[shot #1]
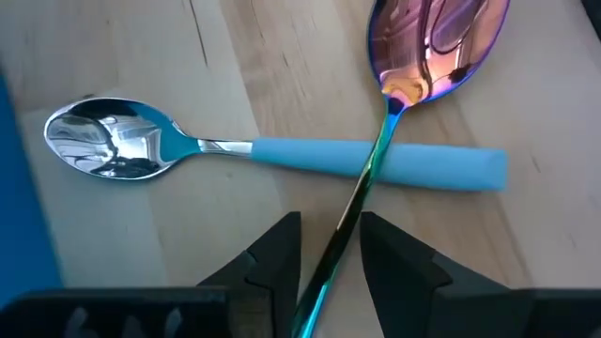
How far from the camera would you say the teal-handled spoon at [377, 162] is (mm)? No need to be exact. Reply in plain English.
Looks like 99 mm.
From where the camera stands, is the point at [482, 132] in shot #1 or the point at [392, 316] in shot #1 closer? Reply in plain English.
The point at [392, 316] in shot #1 is closer to the camera.
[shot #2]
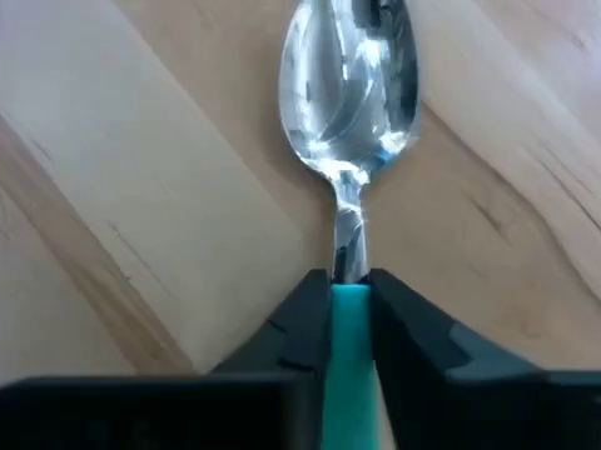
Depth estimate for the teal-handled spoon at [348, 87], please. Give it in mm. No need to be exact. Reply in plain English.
That's 107 mm.
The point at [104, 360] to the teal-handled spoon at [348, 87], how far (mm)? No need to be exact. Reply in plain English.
It comes to 92 mm.
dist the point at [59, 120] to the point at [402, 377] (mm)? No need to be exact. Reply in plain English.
About 103 mm apart.
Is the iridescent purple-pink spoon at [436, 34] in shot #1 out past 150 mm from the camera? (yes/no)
No
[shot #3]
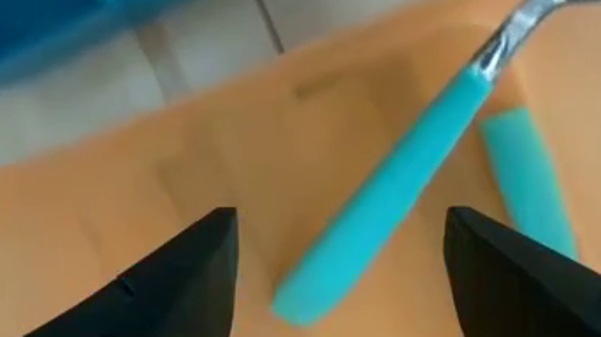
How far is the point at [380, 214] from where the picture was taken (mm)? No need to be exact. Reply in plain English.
The depth is 177 mm.
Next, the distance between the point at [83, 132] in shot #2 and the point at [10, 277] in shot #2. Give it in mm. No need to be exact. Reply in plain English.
~40 mm
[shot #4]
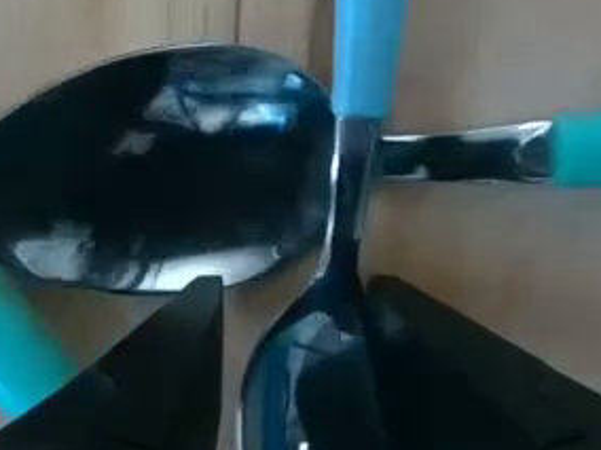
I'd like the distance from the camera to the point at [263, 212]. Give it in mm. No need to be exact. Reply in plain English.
I'd estimate 100 mm.
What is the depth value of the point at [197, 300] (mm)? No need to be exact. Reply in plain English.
Somewhere near 94 mm.
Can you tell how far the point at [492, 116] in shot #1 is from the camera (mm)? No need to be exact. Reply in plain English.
It's 107 mm away.
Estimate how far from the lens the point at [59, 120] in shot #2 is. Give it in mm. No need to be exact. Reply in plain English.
Looks like 107 mm.
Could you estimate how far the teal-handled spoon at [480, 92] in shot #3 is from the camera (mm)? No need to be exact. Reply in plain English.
155 mm from the camera.
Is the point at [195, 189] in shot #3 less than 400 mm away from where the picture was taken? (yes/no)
Yes
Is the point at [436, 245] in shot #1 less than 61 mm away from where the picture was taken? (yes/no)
No
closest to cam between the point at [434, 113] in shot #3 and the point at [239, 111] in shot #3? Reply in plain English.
Going with the point at [434, 113] in shot #3.
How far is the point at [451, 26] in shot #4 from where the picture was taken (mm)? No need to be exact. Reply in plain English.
It's about 102 mm away.
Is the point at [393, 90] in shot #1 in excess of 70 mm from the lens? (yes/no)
Yes
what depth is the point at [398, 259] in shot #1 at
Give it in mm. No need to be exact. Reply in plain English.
Roughly 72 mm from the viewpoint.
